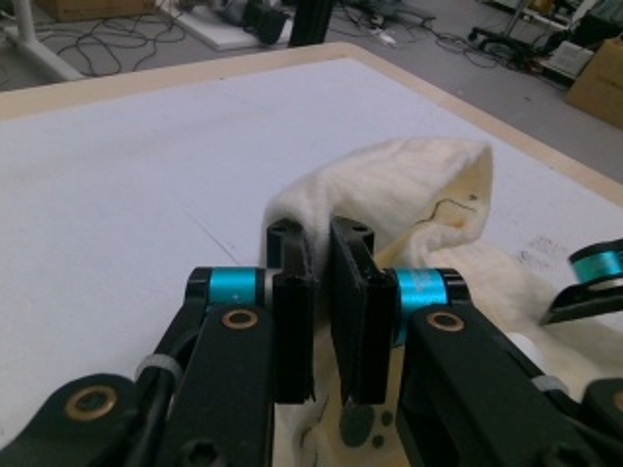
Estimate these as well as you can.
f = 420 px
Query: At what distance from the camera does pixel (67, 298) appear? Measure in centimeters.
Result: around 18.5 cm
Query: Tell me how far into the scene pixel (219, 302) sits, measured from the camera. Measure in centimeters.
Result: around 8.2 cm
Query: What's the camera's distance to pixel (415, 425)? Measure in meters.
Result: around 0.074 m
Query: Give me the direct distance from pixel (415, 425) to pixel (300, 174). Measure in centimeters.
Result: around 24.5 cm
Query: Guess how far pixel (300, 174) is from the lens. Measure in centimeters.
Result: around 30.6 cm
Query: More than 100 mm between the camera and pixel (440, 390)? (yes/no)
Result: no
